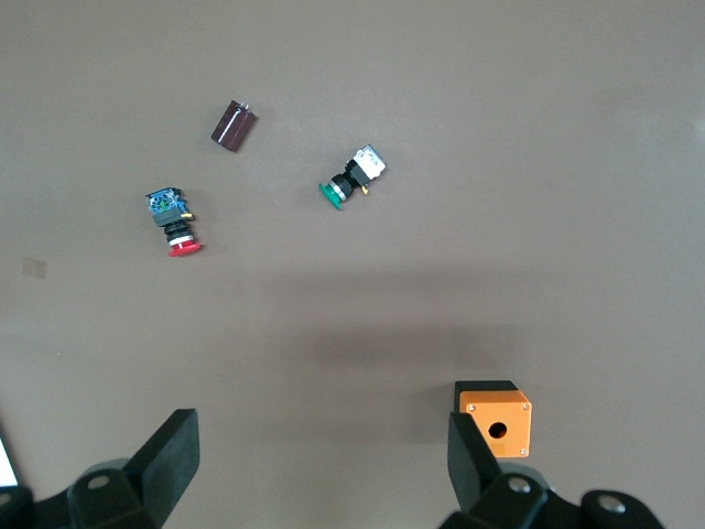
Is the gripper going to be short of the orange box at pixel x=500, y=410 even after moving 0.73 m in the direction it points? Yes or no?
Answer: No.
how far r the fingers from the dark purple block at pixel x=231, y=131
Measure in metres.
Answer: Around 0.412 m to the dark purple block at pixel x=231, y=131.
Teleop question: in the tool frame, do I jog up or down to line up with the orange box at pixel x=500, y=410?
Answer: To aim directly at the orange box at pixel x=500, y=410, the end effector must shift, in its own frame, down.
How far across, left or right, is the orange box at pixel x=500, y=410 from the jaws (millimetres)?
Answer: It's 185 mm right.
